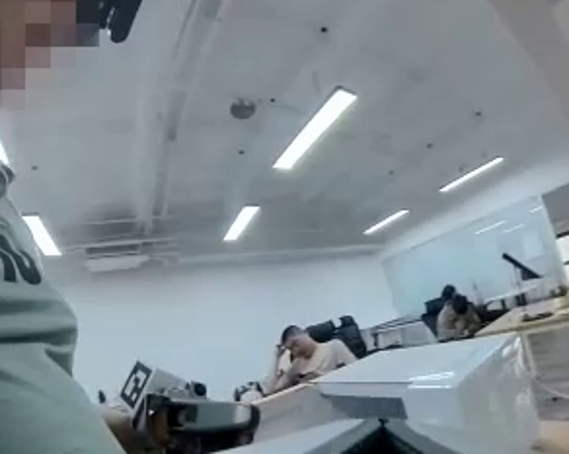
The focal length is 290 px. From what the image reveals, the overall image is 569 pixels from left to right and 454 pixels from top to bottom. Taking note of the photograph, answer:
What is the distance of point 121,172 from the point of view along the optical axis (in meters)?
3.975

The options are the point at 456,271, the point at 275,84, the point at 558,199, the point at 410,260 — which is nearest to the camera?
the point at 275,84

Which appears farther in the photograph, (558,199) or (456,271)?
(456,271)

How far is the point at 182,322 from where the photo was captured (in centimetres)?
506.9

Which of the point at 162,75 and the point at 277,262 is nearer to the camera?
the point at 162,75

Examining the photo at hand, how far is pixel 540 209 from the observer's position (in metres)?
3.865

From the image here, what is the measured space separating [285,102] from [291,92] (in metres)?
0.163

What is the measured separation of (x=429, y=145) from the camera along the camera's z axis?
15.523 ft

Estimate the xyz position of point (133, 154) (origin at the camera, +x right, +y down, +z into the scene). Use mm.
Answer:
(-1679, -807, 3367)

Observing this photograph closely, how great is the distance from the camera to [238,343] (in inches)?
202.56

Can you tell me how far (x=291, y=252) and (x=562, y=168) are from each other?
530.7 cm

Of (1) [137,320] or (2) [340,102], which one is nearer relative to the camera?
(2) [340,102]

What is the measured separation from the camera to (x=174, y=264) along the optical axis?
212.32 inches

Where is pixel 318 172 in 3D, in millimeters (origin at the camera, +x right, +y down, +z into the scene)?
(558, -943, 5158)

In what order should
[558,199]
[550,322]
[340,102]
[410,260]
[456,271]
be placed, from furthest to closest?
[410,260]
[456,271]
[558,199]
[340,102]
[550,322]

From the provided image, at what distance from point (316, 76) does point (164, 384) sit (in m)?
3.394

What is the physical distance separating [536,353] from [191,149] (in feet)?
16.800

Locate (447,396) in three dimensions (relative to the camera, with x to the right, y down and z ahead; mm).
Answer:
(211, 232, 314)

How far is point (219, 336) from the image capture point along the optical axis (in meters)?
5.122

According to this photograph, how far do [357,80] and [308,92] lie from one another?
0.567 meters

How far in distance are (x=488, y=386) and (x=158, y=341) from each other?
17.547 ft

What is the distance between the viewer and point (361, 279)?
6377 mm

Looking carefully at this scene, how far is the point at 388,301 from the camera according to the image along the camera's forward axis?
20.671 feet
